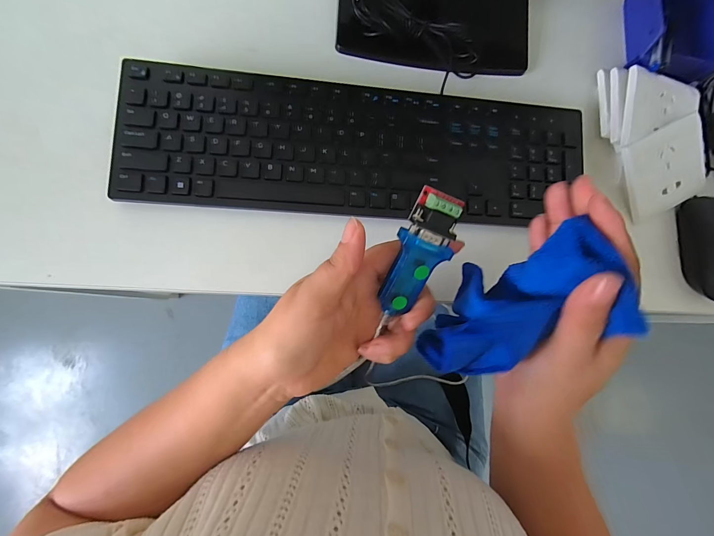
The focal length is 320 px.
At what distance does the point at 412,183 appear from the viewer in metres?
0.302

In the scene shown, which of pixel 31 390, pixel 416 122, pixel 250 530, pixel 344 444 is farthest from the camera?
pixel 31 390

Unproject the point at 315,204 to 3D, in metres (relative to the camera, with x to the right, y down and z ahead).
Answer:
(-0.038, -0.058, 0.294)

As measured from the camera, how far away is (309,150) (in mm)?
293

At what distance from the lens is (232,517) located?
0.618 feet

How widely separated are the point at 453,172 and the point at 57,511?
0.410 m

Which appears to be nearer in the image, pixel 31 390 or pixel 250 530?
pixel 250 530

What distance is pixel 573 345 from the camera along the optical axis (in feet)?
0.609

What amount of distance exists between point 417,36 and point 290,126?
15.9cm

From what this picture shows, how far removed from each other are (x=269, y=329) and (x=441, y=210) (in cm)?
12.7

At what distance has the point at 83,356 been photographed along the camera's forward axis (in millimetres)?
924

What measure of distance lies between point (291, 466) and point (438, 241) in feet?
0.601

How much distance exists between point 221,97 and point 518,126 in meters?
0.283

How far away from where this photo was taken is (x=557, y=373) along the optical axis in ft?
0.631

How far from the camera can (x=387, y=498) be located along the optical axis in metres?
0.211

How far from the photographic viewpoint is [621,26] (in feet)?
1.249

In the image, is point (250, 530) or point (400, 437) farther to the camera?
point (400, 437)

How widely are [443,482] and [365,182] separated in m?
0.248

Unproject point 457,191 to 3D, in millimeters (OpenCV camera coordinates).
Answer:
(96, -73, 309)

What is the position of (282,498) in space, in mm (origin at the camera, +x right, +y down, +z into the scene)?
(-47, 143, 201)

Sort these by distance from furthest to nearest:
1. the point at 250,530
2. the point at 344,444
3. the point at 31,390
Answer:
1. the point at 31,390
2. the point at 344,444
3. the point at 250,530

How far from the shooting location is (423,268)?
0.210 metres

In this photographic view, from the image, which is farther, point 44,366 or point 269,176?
point 44,366
